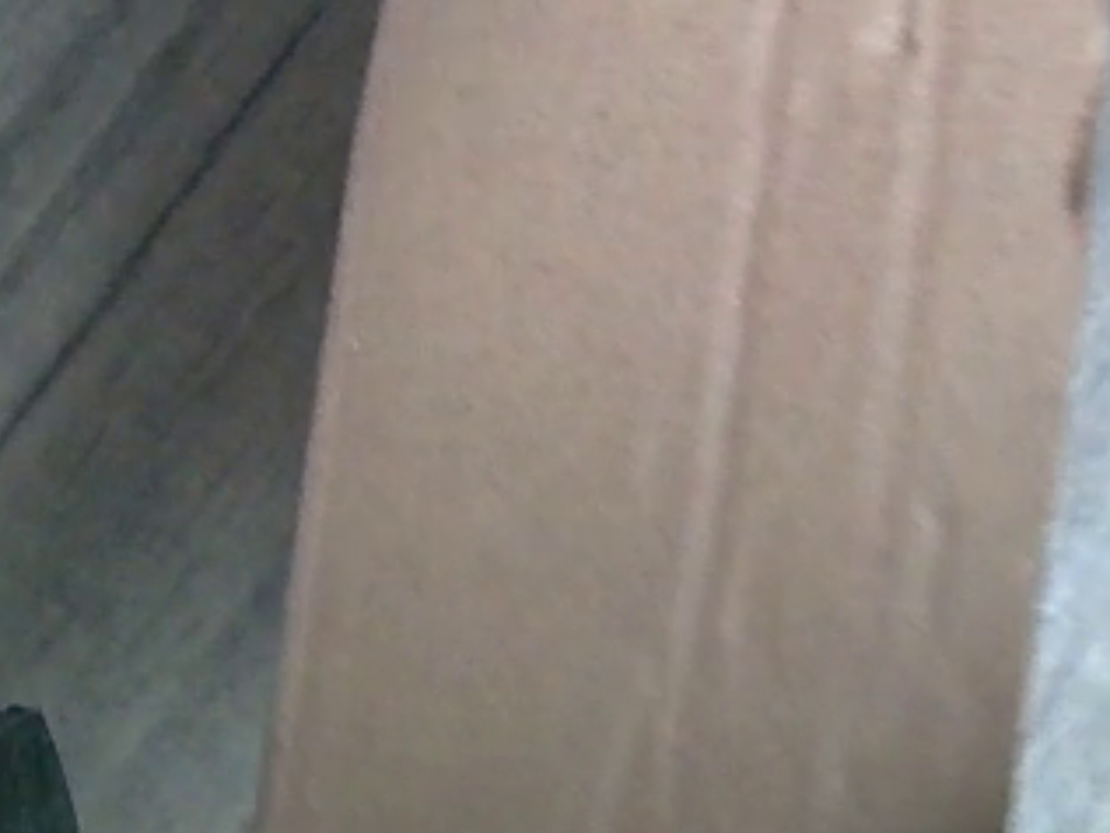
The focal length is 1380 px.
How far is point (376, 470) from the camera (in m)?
0.092
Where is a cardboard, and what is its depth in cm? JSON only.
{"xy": [712, 274], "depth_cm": 9.3}
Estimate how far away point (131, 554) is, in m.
0.181
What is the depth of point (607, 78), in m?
0.093
